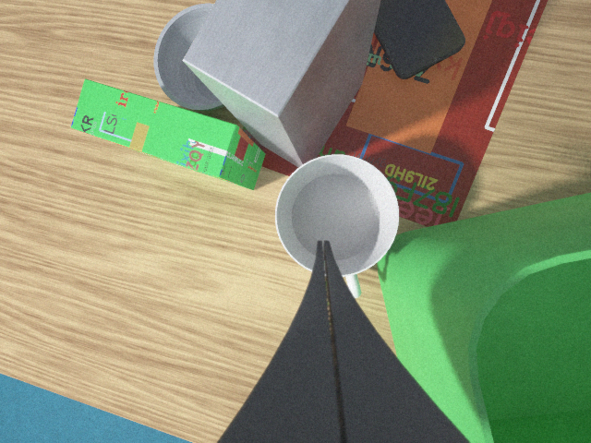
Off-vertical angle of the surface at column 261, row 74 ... 90 degrees
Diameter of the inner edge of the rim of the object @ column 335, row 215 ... 9.6 centimetres
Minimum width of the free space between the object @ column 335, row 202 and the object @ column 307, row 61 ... 1.0 centimetres
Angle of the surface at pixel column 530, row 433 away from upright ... 0 degrees
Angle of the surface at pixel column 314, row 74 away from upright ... 0 degrees
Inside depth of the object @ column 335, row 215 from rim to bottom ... 8.1 centimetres
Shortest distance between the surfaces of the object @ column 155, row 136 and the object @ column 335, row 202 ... 4.9 centimetres
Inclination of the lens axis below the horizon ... 82 degrees
